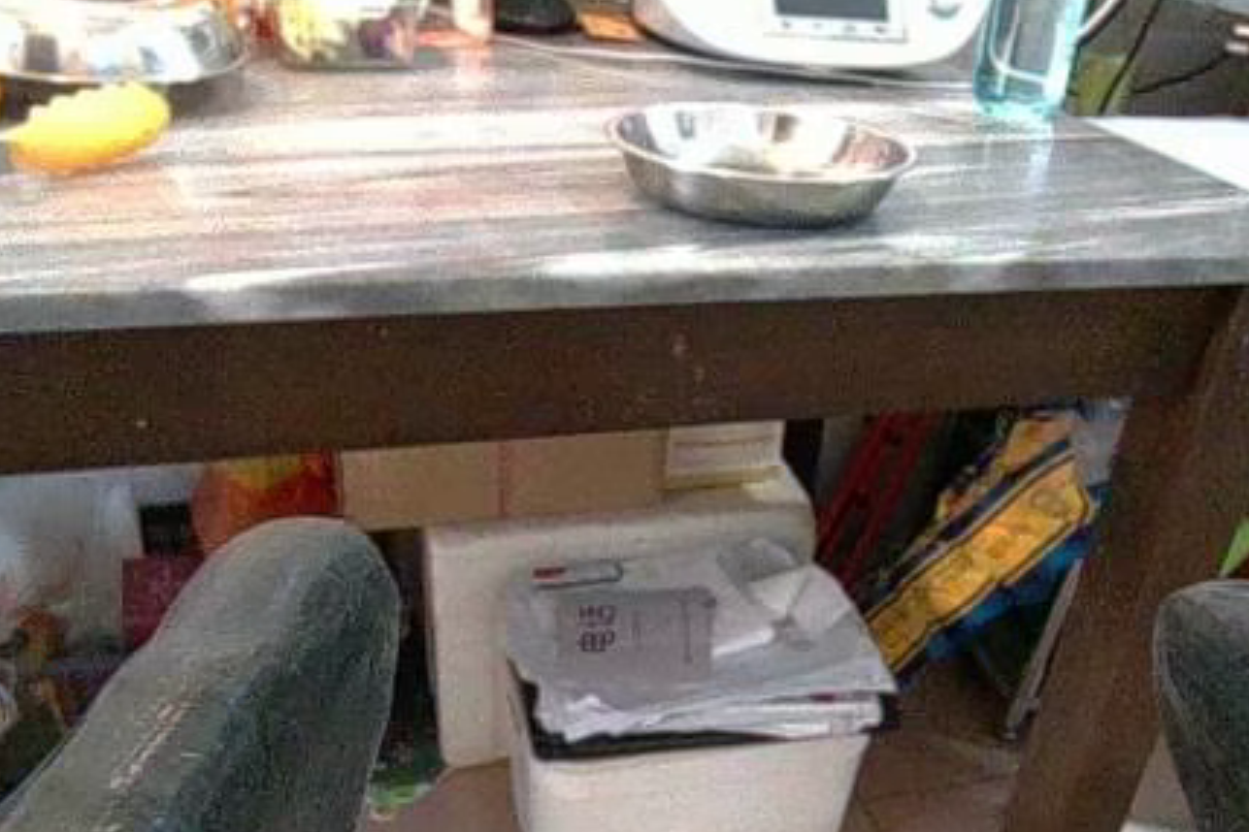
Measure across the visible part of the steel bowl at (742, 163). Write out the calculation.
True size ~ 13.1 cm
Edge pixels: (621, 151), (897, 180)
Size in the image = sqrt((897 - 621)**2 + (180 - 151)**2) = 278 px
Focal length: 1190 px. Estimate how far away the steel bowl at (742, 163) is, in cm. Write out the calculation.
Distance from the camera = focal length * true size / size in the image = 1190 * 13.1 / 278 = 56.1 cm
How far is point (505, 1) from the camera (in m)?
0.960
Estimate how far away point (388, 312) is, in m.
0.483
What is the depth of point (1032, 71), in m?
0.839
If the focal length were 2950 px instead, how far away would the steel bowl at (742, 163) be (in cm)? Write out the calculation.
Distance from the camera = focal length * true size / size in the image = 2950 * 13.1 / 278 = 139.0 cm
